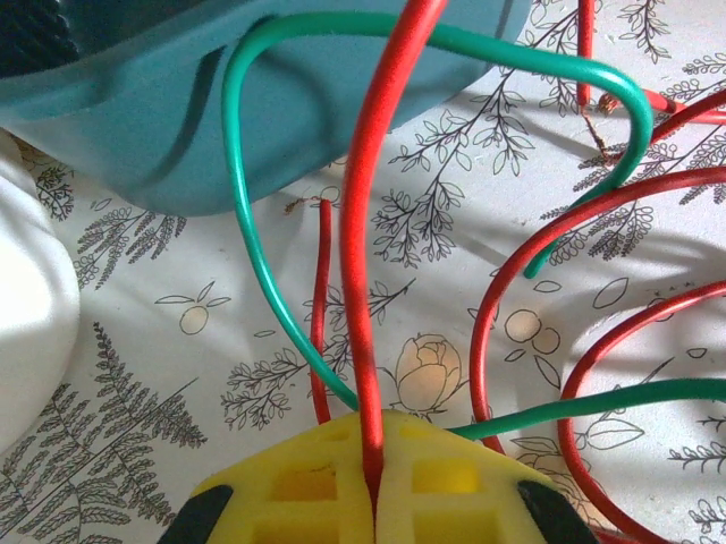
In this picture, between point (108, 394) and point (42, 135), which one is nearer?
point (42, 135)

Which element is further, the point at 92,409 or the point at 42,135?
the point at 92,409

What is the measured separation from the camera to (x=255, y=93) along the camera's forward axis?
0.282 ft

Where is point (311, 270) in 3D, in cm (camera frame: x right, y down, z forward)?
(-1.5, -0.1, 12.2)

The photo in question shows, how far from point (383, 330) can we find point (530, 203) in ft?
0.17

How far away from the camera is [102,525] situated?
10.7 centimetres

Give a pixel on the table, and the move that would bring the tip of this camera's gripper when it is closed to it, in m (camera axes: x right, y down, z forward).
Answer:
(148,340), offset (-0.063, -0.015, 0.028)

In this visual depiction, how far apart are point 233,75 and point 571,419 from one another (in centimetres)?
9.7

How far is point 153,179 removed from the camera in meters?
0.10

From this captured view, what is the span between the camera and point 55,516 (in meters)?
0.11

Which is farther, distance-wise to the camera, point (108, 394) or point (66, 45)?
point (66, 45)

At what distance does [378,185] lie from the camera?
128mm

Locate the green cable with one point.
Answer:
(256, 260)

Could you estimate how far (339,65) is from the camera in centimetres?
9.2

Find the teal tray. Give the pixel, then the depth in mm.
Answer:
(301,113), 100 mm

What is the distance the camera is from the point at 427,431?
80 millimetres

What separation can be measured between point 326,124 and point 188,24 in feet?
0.15

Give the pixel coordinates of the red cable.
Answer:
[363,227]

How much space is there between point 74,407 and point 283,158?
8.8cm

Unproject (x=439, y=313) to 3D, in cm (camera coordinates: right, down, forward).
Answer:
(1.8, 1.0, 11.2)

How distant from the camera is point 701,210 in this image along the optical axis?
0.11 m
